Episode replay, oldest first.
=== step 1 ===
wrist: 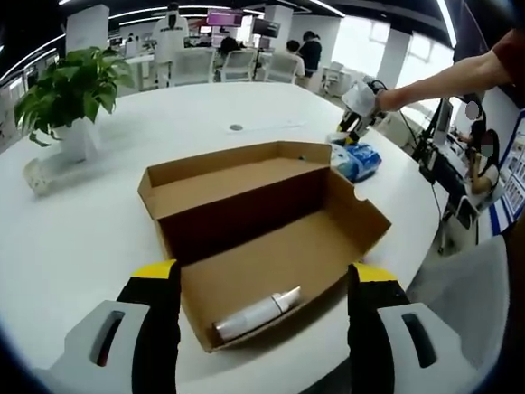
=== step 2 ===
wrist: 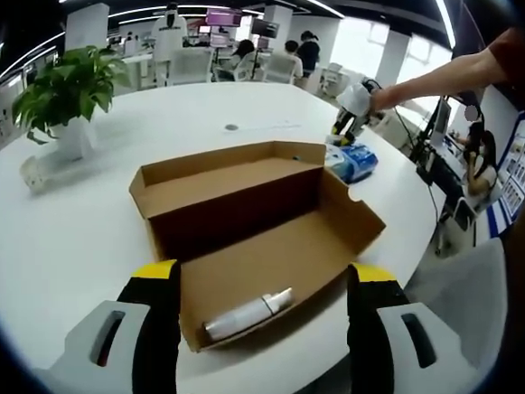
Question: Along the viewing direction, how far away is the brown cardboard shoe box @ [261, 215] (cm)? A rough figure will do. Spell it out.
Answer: thirty-one centimetres

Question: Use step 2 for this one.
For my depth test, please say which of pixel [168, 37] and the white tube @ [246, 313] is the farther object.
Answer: pixel [168, 37]

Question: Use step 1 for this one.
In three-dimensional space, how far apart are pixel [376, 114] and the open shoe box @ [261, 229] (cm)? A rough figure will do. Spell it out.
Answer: thirty-eight centimetres

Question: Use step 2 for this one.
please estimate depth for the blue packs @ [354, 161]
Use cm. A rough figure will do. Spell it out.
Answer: forty-three centimetres

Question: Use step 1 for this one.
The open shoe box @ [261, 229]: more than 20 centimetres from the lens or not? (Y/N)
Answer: Y

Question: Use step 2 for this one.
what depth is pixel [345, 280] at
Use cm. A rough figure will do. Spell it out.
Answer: twenty-seven centimetres

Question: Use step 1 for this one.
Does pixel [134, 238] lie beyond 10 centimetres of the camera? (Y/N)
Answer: Y

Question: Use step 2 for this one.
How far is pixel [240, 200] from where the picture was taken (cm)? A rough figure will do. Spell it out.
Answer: twenty-six centimetres

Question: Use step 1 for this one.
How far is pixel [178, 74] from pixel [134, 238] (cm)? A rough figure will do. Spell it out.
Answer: two hundred two centimetres

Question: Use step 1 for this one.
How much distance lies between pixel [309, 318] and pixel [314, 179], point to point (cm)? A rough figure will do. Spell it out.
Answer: twenty-two centimetres

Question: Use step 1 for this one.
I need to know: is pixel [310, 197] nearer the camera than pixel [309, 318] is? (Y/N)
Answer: N

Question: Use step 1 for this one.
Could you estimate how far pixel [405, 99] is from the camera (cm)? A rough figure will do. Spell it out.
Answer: thirty-one centimetres

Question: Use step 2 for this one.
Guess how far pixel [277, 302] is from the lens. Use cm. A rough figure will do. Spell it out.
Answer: twenty-one centimetres

